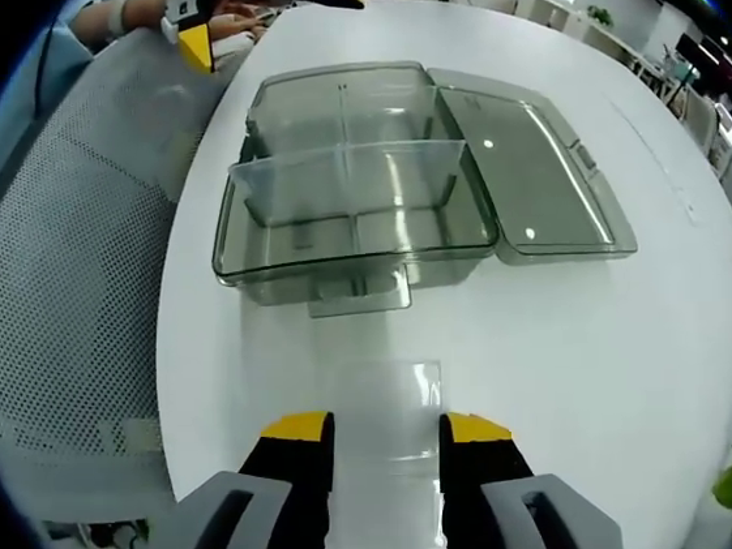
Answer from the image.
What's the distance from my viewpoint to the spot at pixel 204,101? Around 22.7 centimeters.
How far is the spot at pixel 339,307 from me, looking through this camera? The depth is 13.7 centimeters.
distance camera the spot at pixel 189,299 Depth: 14.5 centimeters.
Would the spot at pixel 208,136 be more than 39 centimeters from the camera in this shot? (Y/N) N
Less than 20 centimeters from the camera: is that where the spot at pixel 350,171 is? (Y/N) Y
